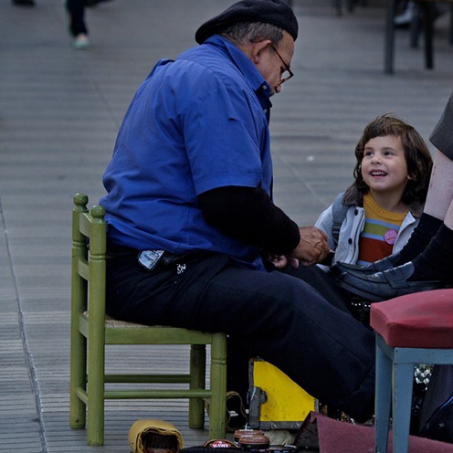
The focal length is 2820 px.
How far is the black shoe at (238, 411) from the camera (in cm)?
777.7
